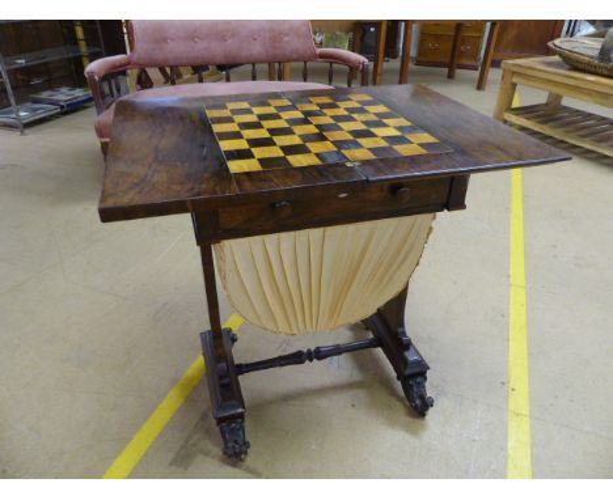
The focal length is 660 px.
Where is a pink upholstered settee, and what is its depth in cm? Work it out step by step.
Position in the image: (211, 53)
Edge pixels: (85, 73), (360, 55)
Size in pixels = √((360 - 85)² + (73 - 55)²) = 276 px
Actual size ≈ 108.2 cm
Distance from the camera = focal length × actual size / size in pixels = 660 × 108.2 / 276 = 258.7 cm
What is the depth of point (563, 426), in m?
1.525
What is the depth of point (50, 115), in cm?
352.0
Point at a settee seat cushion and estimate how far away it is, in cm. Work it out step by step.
Position in the image: (202, 92)
Edge pixels: (97, 118), (330, 87)
Size in pixels = √((330 - 97)² + (118 - 87)²) = 235 px
Actual size ≈ 85.1 cm
Distance from the camera = focal length × actual size / size in pixels = 660 × 85.1 / 235 = 239.0 cm
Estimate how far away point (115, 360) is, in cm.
167.5
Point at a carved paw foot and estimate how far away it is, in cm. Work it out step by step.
Position in the image: (235, 439)
Edge pixels: (229, 420), (240, 460)
Size in pixels = √((240 - 229)² + (460 - 420)²) = 41 px
Actual size ≈ 8.8 cm
Distance from the camera = focal length × actual size / size in pixels = 660 × 8.8 / 41 = 141.7 cm
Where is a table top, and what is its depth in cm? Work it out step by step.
Position in the image: (204, 179)
Edge pixels: (106, 164), (562, 152)
Size in pixels = √((562 - 106)² + (164 - 152)²) = 456 px
Actual size ≈ 87.4 cm
Distance from the camera = focal length × actual size / size in pixels = 660 × 87.4 / 456 = 126.5 cm
